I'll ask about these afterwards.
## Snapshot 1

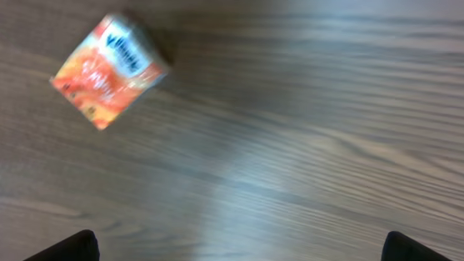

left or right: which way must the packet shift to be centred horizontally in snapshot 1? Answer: right
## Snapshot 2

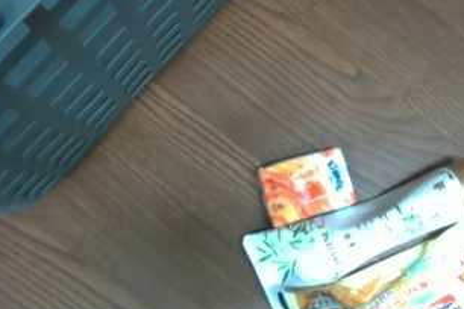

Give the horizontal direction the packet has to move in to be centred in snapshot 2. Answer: left
